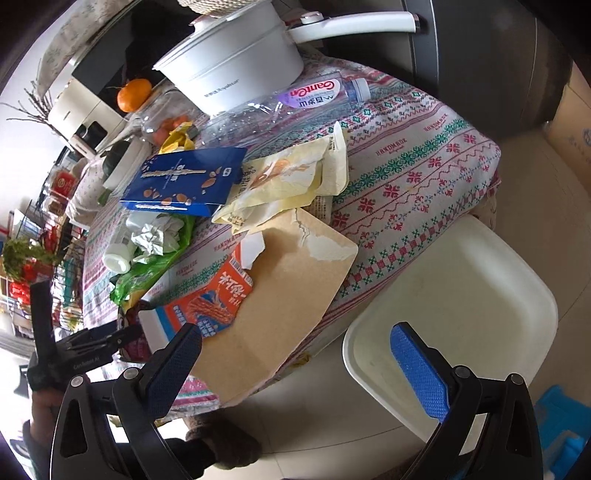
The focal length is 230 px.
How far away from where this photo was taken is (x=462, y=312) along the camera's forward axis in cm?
27.3

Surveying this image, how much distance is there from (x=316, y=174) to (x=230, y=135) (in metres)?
0.163

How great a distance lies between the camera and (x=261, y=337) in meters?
0.200

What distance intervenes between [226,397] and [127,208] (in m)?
0.278

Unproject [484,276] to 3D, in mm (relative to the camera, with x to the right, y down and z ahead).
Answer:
(264, 24, 240)

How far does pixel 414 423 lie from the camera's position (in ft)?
0.549

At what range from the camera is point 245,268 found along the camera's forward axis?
0.729ft

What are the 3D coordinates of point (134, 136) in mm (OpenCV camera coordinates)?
(-399, -302, 391)

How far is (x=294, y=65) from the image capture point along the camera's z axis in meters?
0.276

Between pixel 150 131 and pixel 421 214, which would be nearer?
pixel 421 214

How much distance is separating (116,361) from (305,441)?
44.6cm

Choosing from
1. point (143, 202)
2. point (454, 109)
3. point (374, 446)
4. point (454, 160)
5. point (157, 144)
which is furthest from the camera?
point (157, 144)

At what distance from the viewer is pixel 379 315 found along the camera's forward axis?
9.80 inches

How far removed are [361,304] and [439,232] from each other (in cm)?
10.1

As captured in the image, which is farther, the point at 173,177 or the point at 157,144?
the point at 157,144

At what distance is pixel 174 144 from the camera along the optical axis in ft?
1.034

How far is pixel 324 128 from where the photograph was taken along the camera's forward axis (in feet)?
0.822

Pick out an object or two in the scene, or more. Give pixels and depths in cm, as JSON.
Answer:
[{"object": "torn brown envelope", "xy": [280, 295], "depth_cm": 20.5}]
